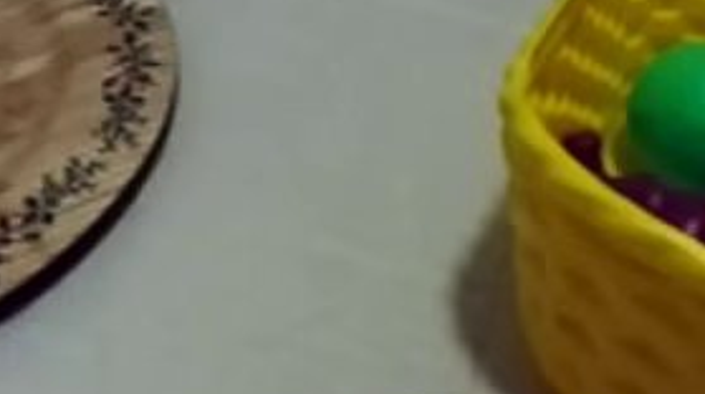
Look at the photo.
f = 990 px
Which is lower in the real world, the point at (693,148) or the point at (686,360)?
The point at (693,148).
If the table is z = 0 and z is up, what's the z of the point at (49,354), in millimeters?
0 millimetres.
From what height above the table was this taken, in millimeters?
266 millimetres.
